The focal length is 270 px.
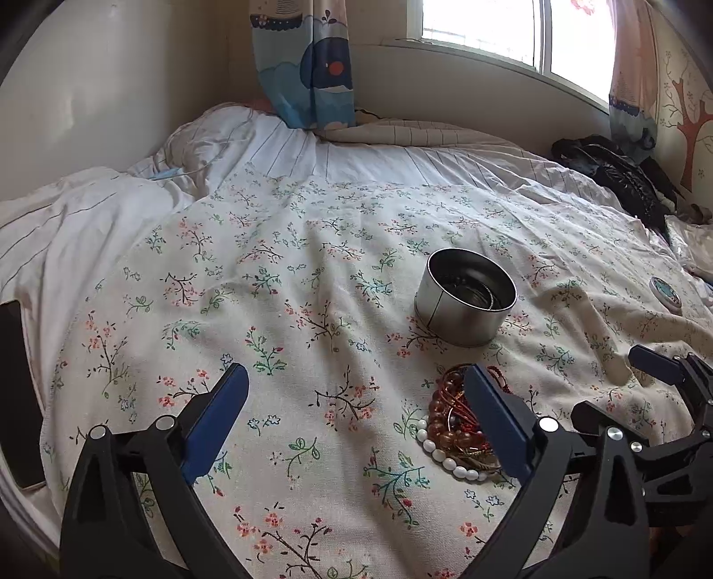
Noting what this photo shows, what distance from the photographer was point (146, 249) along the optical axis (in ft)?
0.817

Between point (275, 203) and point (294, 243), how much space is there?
0.169 m

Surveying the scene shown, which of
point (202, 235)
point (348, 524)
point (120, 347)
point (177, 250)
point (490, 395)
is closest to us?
point (490, 395)

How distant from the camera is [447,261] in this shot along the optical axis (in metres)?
0.291

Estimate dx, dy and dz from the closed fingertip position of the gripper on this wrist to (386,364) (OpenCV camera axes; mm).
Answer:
(28, 29, 97)

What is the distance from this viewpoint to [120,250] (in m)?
0.222

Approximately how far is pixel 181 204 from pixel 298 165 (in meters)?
0.347

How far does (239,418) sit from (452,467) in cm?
15.3

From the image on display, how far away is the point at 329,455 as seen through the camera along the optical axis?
162mm

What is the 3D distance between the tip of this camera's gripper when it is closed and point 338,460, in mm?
85

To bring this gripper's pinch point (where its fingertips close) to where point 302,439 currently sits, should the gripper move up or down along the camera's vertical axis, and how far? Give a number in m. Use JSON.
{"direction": "down", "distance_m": 0.070}

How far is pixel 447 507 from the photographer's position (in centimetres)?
11.4

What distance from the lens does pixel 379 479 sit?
0.135 meters

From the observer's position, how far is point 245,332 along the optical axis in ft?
0.772

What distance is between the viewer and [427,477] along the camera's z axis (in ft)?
0.444

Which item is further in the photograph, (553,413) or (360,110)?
(360,110)

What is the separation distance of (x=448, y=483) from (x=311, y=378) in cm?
13.4

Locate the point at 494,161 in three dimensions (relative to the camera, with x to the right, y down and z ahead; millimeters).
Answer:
(442, -407, 715)

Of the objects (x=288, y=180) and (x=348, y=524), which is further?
(x=288, y=180)

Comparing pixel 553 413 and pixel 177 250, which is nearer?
pixel 553 413

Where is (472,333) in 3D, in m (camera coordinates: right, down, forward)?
(0.110, 0.040, 0.238)

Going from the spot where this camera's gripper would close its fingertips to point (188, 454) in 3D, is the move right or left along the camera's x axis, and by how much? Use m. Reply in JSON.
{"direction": "left", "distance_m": 0.044}

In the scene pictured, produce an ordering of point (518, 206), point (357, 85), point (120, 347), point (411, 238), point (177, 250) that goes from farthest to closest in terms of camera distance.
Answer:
1. point (357, 85)
2. point (518, 206)
3. point (411, 238)
4. point (177, 250)
5. point (120, 347)

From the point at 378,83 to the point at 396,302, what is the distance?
1.009 m

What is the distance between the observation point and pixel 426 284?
0.833ft

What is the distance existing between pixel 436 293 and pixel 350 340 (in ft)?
0.288

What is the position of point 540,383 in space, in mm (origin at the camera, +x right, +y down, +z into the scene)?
(173, 87, 201)
